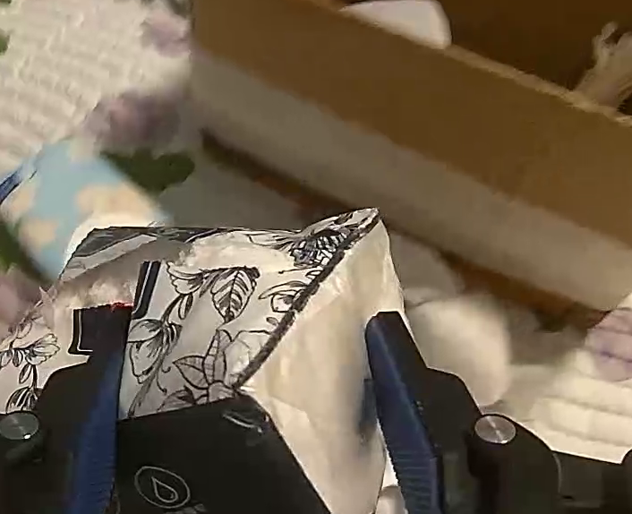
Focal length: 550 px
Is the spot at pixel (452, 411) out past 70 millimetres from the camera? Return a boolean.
True

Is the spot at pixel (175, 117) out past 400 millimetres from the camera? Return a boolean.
False

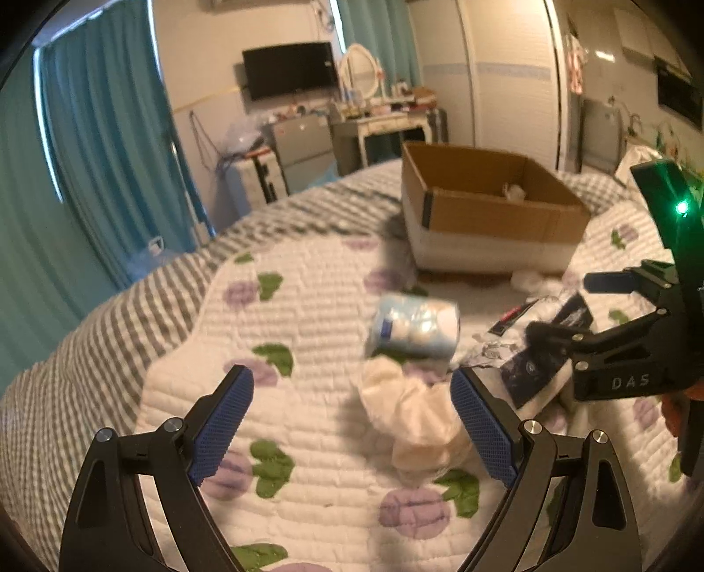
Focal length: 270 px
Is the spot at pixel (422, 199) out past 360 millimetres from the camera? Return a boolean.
False

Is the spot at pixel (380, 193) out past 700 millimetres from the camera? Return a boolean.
False

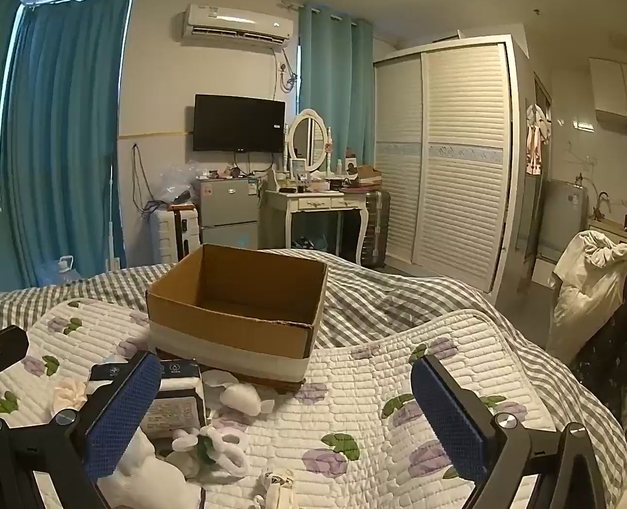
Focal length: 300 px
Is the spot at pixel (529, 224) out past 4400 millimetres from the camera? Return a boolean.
False

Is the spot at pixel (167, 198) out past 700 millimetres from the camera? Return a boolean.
True

